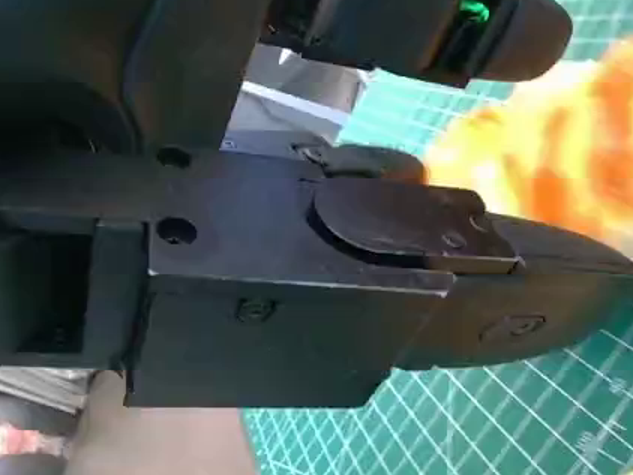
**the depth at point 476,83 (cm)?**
The camera is 26.6 cm from point 476,83.

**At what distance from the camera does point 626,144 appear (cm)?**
It's roughly 11.9 cm from the lens.

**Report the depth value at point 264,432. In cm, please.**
The camera is 27.3 cm from point 264,432.

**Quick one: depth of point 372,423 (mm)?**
I'd estimate 214 mm.

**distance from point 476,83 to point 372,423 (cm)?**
About 15.4 cm apart.

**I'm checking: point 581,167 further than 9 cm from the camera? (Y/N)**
Y.

